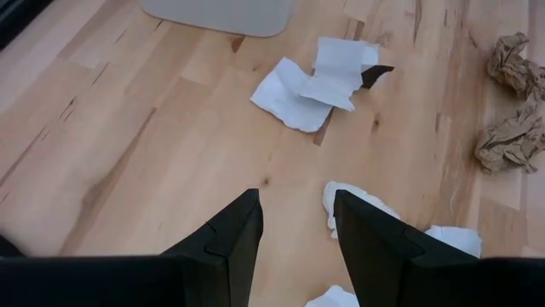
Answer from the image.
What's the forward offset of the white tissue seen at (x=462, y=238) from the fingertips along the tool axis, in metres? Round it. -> The fingertips would draw level with the white tissue seen at (x=462, y=238) after a forward move of 0.11 m.
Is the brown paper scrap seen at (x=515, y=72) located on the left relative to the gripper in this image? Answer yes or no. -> No.
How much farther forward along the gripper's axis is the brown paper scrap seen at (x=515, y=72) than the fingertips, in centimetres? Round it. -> Looking down the gripper's axis, the fingertips are behind the brown paper scrap seen at (x=515, y=72) by 25 cm.
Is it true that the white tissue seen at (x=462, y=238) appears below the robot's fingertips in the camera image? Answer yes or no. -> Yes.
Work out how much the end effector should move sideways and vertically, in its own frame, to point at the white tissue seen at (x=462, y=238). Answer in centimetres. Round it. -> The alignment correction needed for the white tissue seen at (x=462, y=238) in gripper coordinates is 16 cm right and 10 cm down.
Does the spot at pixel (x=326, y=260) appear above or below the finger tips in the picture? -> In the picture, the spot at pixel (x=326, y=260) is below the finger tips.
